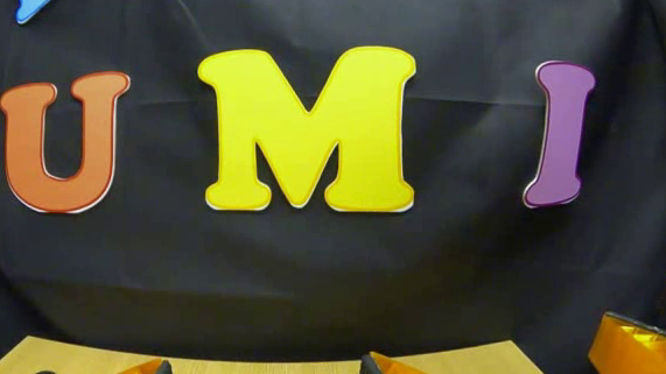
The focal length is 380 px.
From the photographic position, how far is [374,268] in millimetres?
401

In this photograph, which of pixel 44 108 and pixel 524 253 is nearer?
pixel 44 108

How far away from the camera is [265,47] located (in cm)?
34.5

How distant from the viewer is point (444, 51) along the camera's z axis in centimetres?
36.9

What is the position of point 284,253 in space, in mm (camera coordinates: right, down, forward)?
(-51, 80, 385)

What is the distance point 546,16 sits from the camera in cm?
37.2

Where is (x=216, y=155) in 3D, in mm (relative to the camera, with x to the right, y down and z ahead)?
(-116, -37, 359)

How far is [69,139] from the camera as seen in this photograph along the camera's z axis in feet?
1.087

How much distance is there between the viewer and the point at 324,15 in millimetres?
347

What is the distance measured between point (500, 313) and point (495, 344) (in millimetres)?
63

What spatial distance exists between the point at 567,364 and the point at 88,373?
2.329 feet

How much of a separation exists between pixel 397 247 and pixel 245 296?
0.587ft

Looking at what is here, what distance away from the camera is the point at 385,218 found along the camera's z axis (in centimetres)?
39.5

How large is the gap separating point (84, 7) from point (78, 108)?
5.51 inches

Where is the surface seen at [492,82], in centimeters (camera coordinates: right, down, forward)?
(18.5, -13.5, 38.2)

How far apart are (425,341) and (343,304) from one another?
134 mm

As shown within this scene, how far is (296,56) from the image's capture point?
13.84 inches

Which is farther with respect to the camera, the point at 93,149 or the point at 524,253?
the point at 524,253

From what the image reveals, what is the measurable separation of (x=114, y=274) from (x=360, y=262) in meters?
0.282

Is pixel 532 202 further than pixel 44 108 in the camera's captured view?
Yes

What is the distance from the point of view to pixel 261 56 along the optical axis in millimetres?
345
